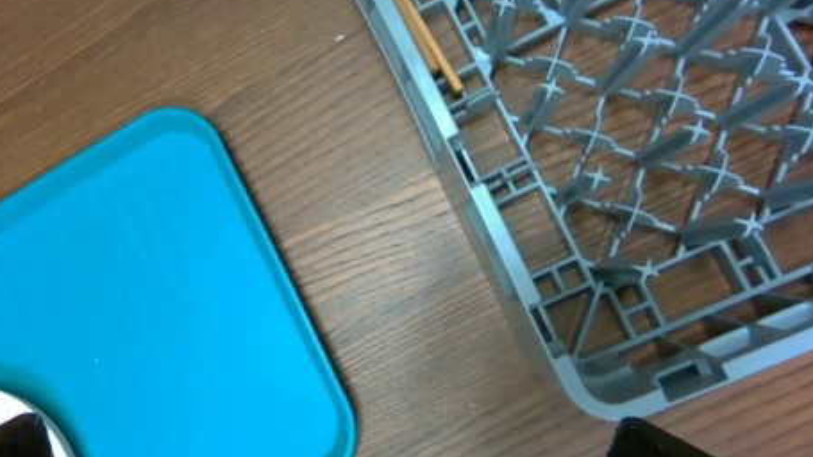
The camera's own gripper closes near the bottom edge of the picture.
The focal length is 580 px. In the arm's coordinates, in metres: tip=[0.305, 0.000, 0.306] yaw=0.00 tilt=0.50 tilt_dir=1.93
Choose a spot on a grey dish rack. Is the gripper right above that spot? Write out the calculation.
Grey dish rack: at (569, 11)
Going straight down, the gripper lands at: (414, 303)
Error right in the picture ~ 0.097 m
Error up in the picture ~ 0.187 m
Picture right, in the arm's axes = (cos(yaw), sin(yaw)) = (cos(0.00), sin(0.00)) = (1.000, 0.000)
Picture up, in the arm's axes = (-sin(yaw), cos(yaw)) = (0.000, 1.000)
Move = error right * picture right + error up * picture up = 0.097 * (1.000, 0.000) + 0.187 * (0.000, 1.000) = (0.097, 0.187) m
Goal = tip + move = (0.305, 0.000) + (0.097, 0.187) = (0.402, 0.187) m
Length of the move = sqrt(0.097**2 + 0.187**2) = 0.211 m
Lined up (within 0.02 m)? 0.211 >= 0.02, so no
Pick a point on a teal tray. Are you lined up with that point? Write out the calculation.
Teal tray: at (104, 302)
Going straight down, the gripper lands at: (414, 303)
Error right in the picture ~ -0.240 m
Error up in the picture ~ -0.005 m
Picture right, in the arm's axes = (cos(yaw), sin(yaw)) = (cos(0.00), sin(0.00)) = (1.000, 0.000)
Picture up, in the arm's axes = (-sin(yaw), cos(yaw)) = (0.000, 1.000)
Move = error right * picture right + error up * picture up = -0.240 * (1.000, 0.000) + (-0.005) * (0.000, 1.000) = (-0.240, -0.005) m
Goal = tip + move = (0.305, 0.000) + (-0.240, -0.005) = (0.065, -0.005) m
Length of the move = sqrt((-0.240)**2 + (-0.005)**2) = 0.240 m
Lined up (within 0.02 m)? 0.240 >= 0.02, so no
